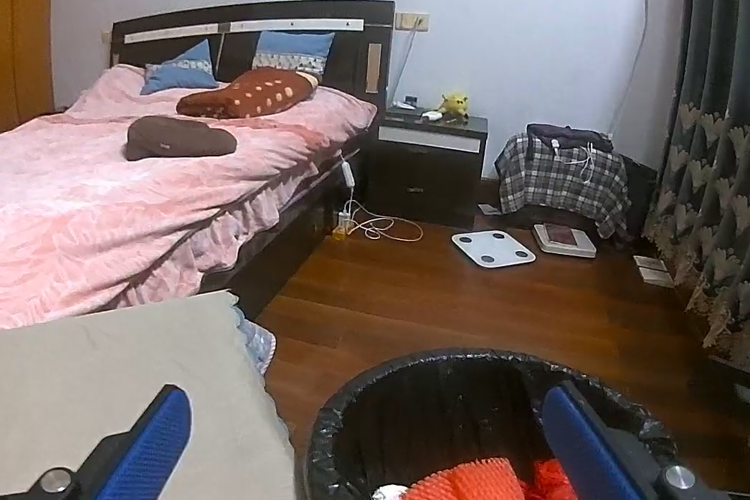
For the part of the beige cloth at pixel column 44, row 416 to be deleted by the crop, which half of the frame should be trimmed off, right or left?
Left

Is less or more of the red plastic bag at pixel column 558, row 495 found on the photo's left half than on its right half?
Less

